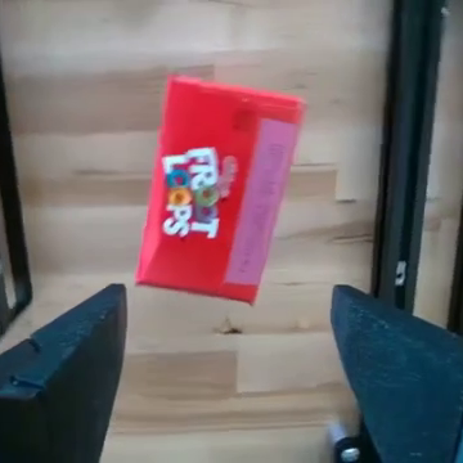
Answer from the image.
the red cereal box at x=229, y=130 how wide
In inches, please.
1.6 in.
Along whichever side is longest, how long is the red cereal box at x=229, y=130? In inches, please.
2.6 in.
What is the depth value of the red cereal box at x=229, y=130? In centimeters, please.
12.8 cm.
